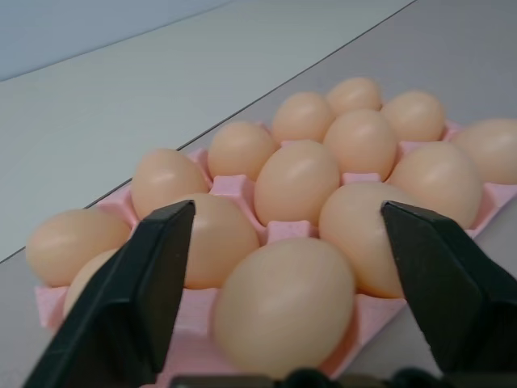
true width of the egg at [283, 310] (millimeters) ... 47
